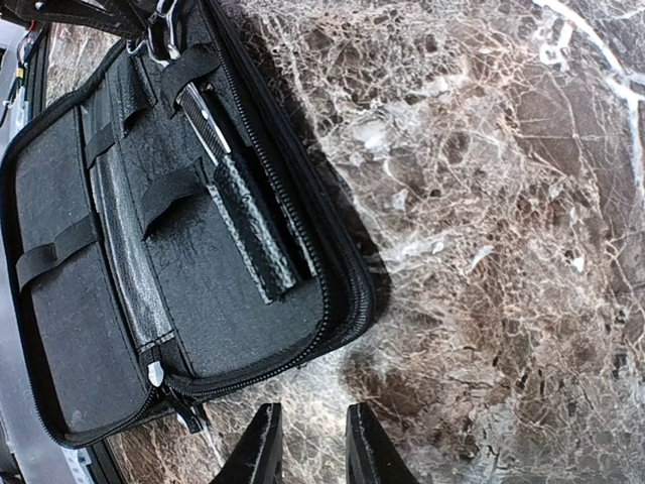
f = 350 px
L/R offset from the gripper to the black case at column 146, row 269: Left: 3.1 inches.
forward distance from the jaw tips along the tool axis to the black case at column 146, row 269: 2.7 inches.
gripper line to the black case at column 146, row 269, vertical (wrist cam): Up: 0.4 inches.
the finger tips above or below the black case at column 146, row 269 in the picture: Below.
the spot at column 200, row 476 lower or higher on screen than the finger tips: Lower.
